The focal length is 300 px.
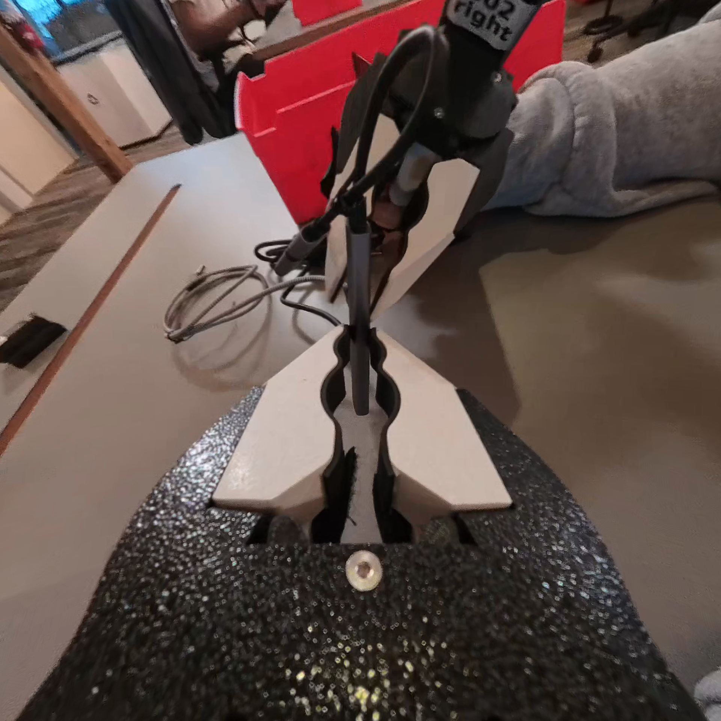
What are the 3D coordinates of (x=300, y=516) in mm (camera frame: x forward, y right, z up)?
(69, -14, -36)

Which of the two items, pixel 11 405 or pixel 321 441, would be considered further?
pixel 11 405

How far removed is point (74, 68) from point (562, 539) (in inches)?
194.37

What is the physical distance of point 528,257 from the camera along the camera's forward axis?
239mm

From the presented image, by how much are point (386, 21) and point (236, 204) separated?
0.286 m

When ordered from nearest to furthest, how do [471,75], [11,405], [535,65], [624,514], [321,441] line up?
[321,441] < [624,514] < [471,75] < [535,65] < [11,405]

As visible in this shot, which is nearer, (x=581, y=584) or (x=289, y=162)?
(x=581, y=584)

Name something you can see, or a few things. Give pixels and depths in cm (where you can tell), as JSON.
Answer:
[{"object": "grey table", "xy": [546, 370], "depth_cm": 18.5}, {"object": "slim dark grey hub", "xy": [359, 370], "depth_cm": 15.2}, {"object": "small black block", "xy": [27, 343], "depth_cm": 31.6}, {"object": "red bin", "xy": [296, 128], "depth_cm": 26.6}, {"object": "grey braided cable", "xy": [218, 300]}]

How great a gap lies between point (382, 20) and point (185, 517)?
54.1cm

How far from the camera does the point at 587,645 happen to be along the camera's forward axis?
0.042 metres

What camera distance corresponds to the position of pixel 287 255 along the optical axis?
6.19 inches

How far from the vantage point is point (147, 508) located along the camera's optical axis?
0.062m

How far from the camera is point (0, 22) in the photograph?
2.046 m

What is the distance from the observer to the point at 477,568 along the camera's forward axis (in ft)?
0.164

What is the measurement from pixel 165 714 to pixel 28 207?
16.132 ft

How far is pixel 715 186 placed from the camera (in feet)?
0.731

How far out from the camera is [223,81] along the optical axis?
5.175 feet

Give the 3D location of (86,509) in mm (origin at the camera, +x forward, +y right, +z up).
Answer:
(208, -188, -102)
